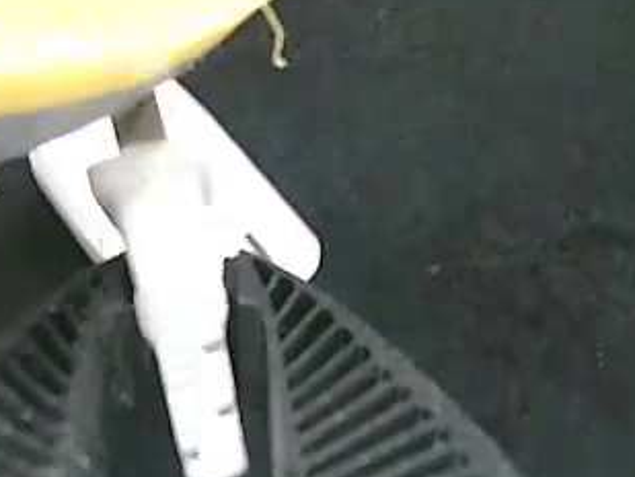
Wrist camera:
> Depth of the spot at (307, 360) from the viewer?
[A] 5.9 cm [B] 10.8 cm
B
> Depth of the spot at (599, 467) from the viewer?
[A] 38.0 cm [B] 18.0 cm
B
> Depth of the plug at (192, 389) from the viewer?
[A] 4.0 cm [B] 6.8 cm [C] 11.5 cm
C
> Depth of the spot at (46, 247) from the viewer?
[A] 33.2 cm [B] 17.0 cm
B
> Depth of the spot at (405, 414) from the viewer?
[A] 9.9 cm [B] 20.0 cm
A
> Depth of the spot at (518, 25) from the viewer?
[A] 39.4 cm [B] 56.0 cm [C] 27.7 cm [D] 19.4 cm
D
